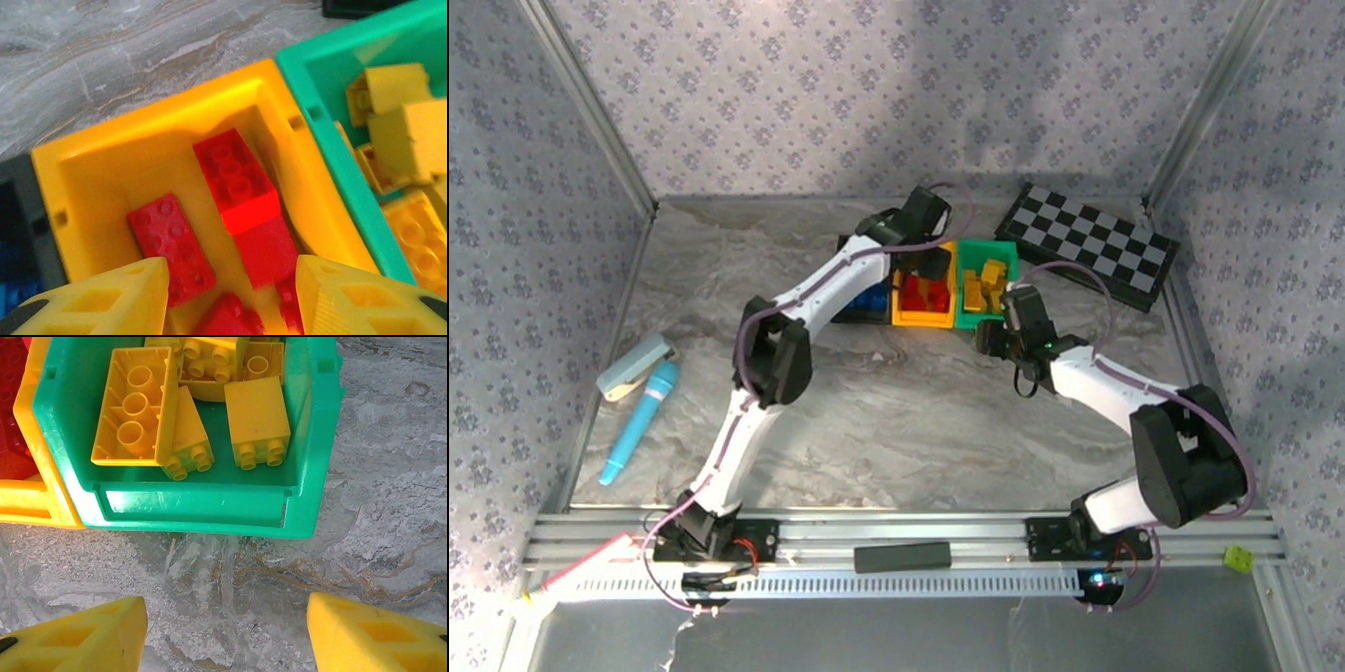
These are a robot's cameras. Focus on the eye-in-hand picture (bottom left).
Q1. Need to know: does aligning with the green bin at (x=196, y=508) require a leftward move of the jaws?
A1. Yes

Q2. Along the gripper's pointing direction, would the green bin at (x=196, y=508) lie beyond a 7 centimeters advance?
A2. No

